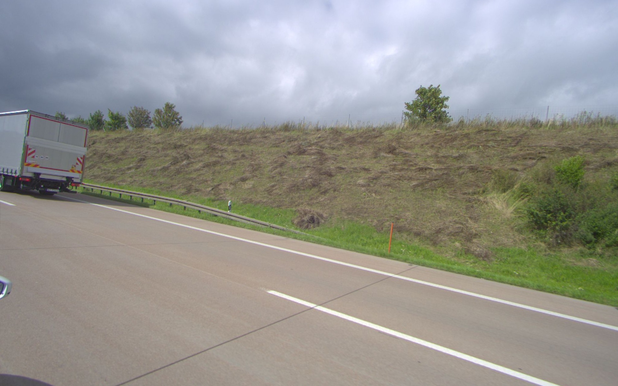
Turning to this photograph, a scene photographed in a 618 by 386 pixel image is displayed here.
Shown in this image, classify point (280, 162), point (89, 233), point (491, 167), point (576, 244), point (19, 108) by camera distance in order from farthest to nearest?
1. point (280, 162)
2. point (491, 167)
3. point (19, 108)
4. point (576, 244)
5. point (89, 233)

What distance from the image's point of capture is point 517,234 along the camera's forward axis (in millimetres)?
13868

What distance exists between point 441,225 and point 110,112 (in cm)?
6449

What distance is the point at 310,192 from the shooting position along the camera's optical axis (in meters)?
21.1

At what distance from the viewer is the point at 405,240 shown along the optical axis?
15.0 m

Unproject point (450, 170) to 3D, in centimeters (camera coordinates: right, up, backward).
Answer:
(863, 188, -1963)

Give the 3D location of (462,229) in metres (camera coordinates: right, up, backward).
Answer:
(7.02, -1.26, -14.67)

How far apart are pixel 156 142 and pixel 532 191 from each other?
4018 cm

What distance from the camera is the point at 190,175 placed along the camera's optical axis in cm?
2829

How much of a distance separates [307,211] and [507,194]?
10.5m

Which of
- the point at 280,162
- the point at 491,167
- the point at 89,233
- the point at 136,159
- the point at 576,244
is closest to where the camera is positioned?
the point at 89,233

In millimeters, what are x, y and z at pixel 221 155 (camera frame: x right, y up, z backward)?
(-8682, 4382, -31106)

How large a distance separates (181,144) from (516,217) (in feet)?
110

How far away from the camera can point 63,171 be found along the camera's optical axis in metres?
15.1

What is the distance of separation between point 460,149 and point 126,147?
39943mm

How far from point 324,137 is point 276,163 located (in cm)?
592

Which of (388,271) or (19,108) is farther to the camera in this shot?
(19,108)

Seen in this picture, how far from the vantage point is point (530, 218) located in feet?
44.2

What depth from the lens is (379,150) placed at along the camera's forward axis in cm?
2428

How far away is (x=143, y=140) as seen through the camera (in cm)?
4278

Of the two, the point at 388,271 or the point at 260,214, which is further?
the point at 260,214

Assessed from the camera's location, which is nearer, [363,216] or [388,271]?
[388,271]

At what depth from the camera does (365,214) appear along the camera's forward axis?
1751 cm
